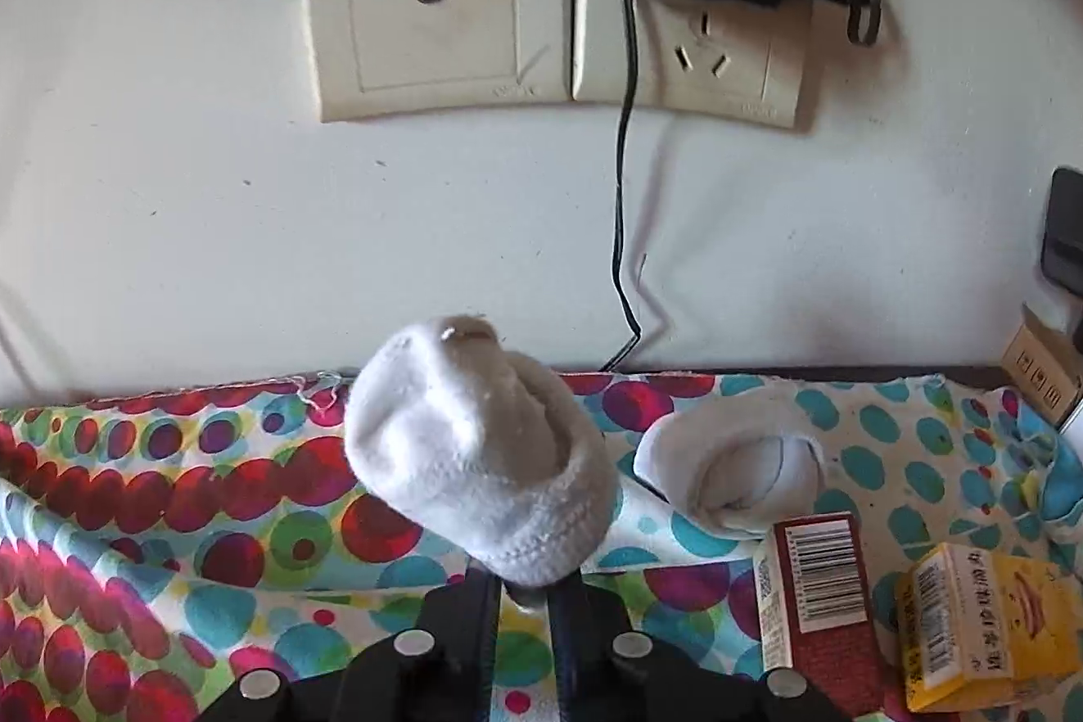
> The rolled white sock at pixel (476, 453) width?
4 centimeters
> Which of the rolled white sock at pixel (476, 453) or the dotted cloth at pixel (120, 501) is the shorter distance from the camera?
The rolled white sock is closer.
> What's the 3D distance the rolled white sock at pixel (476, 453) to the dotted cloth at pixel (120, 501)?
About 20 centimeters.
